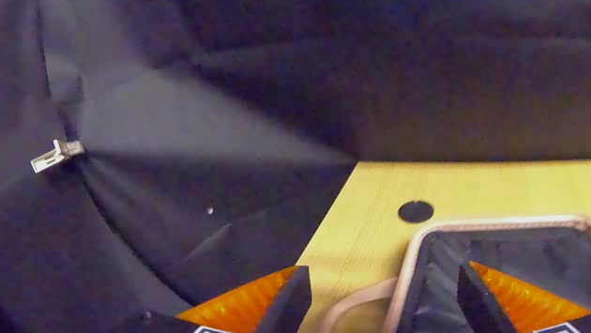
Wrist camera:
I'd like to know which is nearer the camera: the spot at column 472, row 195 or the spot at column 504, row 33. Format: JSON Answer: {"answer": "spot at column 504, row 33"}
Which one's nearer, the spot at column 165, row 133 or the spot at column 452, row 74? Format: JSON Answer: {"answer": "spot at column 452, row 74"}
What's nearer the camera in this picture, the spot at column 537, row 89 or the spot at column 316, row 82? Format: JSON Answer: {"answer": "spot at column 537, row 89"}
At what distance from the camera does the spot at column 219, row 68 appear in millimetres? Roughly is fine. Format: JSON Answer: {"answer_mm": 449}
